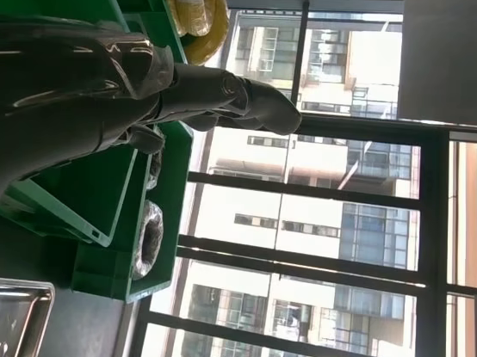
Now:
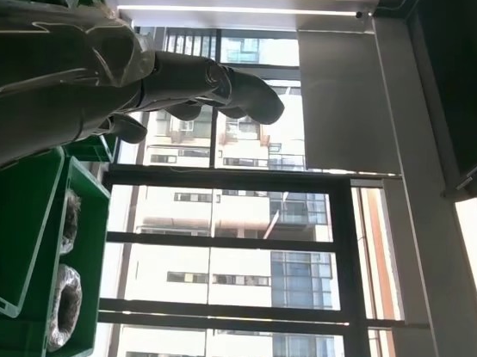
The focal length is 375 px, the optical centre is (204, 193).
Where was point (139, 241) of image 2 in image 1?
[210, 182]
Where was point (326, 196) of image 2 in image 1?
[416, 149]
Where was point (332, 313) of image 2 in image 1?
[406, 273]
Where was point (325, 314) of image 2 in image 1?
[396, 272]
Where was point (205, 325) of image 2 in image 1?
[270, 269]
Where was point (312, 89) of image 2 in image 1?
[415, 26]
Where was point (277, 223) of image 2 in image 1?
[354, 174]
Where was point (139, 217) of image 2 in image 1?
[213, 158]
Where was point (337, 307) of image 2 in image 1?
[413, 267]
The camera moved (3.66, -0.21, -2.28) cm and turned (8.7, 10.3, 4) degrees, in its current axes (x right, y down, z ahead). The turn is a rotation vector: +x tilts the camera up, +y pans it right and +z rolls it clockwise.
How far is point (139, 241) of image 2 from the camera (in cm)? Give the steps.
In image 1: (210, 182)
Lens distortion: small
With the camera's turn undone = (210, 182) rotated by (-8.7, -10.3, -4) degrees = (143, 242)
Shift in x = 143 - 139 = 4 px, too small to triangulate
Estimated depth ≈ 254.1 cm
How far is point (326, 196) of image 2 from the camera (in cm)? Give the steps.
In image 1: (416, 149)
Lens distortion: small
With the camera's turn undone = (416, 149) rotated by (-8.7, -10.3, -4) degrees = (332, 196)
Shift in x = 332 - 326 = 6 px, too small to triangulate
Estimated depth ≈ 239.8 cm
